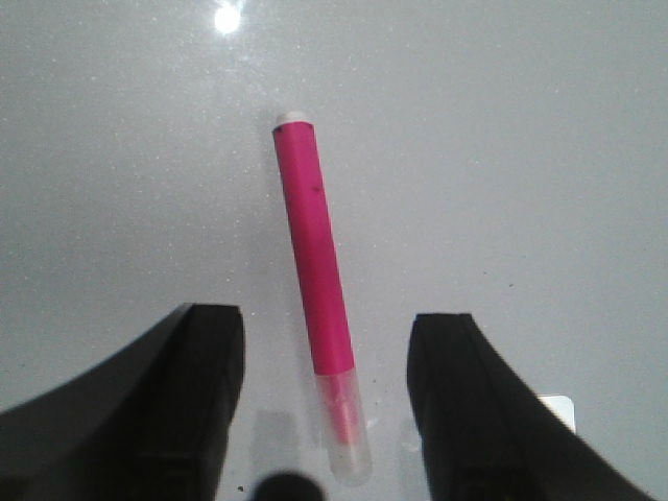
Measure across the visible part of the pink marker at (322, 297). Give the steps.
Real span ≈ 1.4 cm
Edges: (303, 301), (342, 295)
Span in the image = √((342 − 303)² + (301 − 295)²) = 39 px
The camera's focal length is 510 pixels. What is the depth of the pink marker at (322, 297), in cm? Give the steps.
Depth = focal length × real span ÷ span in the image = 510 × 1.4 ÷ 39 = 18.3 cm
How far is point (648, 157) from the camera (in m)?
0.212
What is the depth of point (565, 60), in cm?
21.4
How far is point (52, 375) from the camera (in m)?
0.188
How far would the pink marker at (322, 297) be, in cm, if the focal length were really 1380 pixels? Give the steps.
Depth = focal length × real span ÷ span in the image = 1380 × 1.4 ÷ 39 = 49.5 cm
